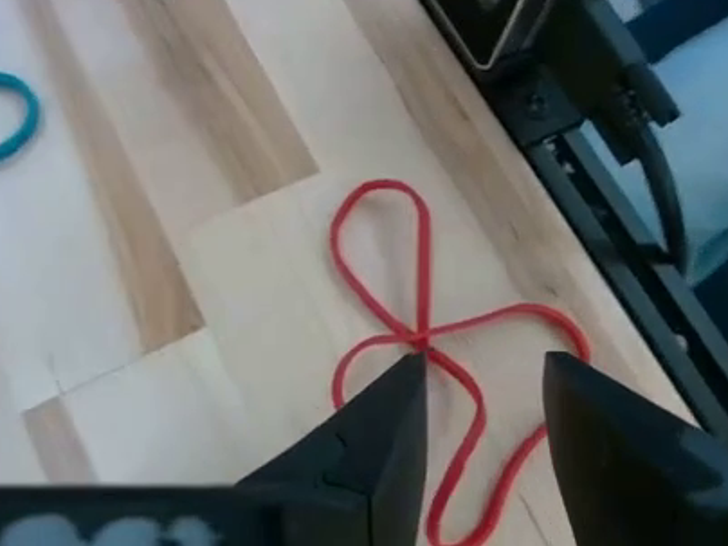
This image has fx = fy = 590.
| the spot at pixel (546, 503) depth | 0.135 metres. |
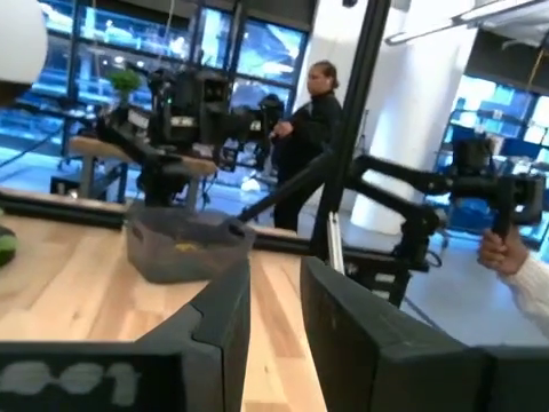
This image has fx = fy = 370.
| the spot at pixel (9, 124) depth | 3.603 metres. |
